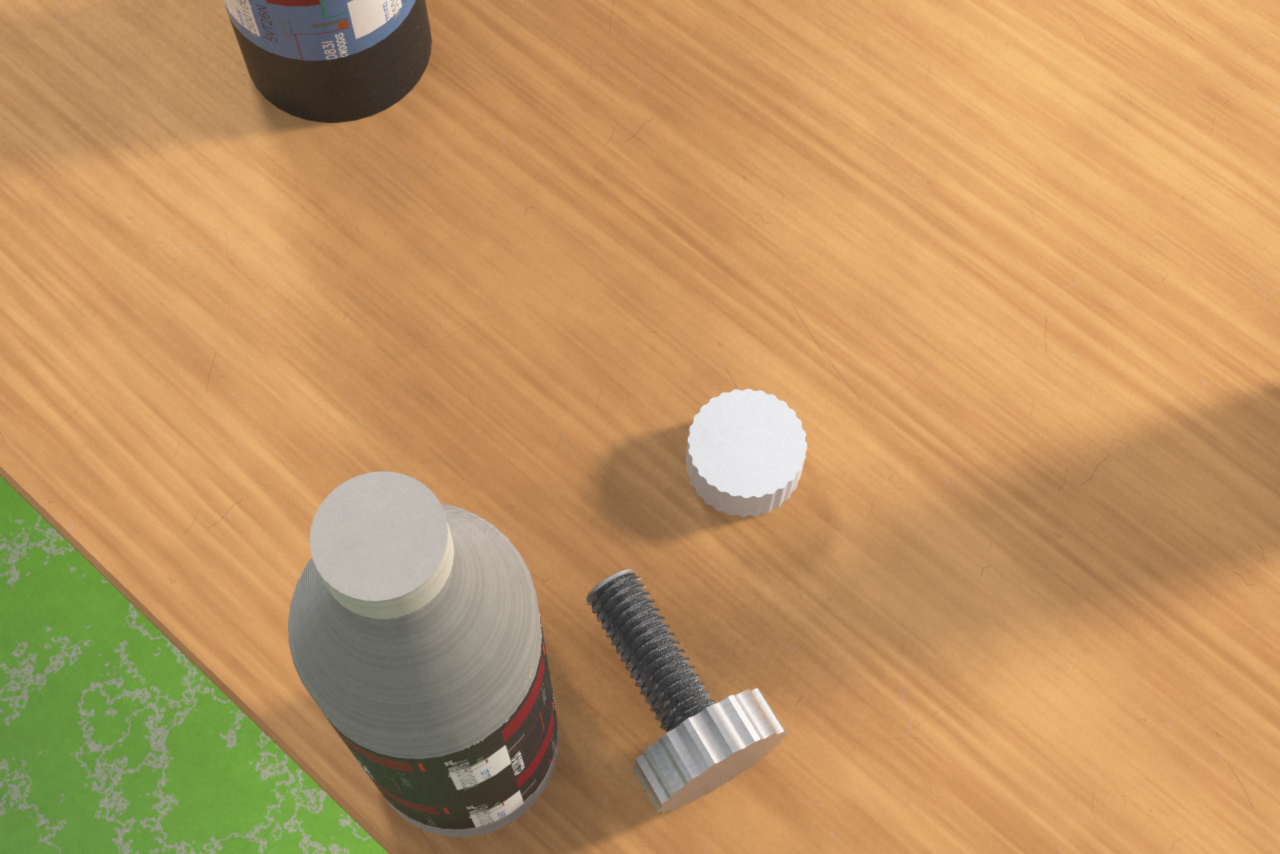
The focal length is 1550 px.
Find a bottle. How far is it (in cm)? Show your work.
Position in the image: (426, 654)
Edge pixels: (330, 723), (530, 577)
Apparent size = √((530 − 330)² + (723 − 577)²) = 248 px
Real size ≈ 6.1 cm
Depth = focal length × real size / apparent size = 1550 × 6.1 / 248 = 38.1 cm
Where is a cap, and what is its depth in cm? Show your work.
Position in the image: (745, 452)
Edge pixels: (740, 515), (752, 390)
Apparent size = √((752 − 740)² + (515 − 390)²) = 126 px
Real size ≈ 4.5 cm
Depth = focal length × real size / apparent size = 1550 × 4.5 / 126 = 55.4 cm
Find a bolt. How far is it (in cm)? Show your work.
Position in the image: (680, 702)
Edge pixels: (605, 578), (727, 781)
Apparent size = √((727 − 605)² + (781 − 578)²) = 237 px
Real size ≈ 7.6 cm
Depth = focal length × real size / apparent size = 1550 × 7.6 / 237 = 49.7 cm
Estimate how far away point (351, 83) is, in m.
0.600
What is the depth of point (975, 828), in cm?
50.9
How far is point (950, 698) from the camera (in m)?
0.527
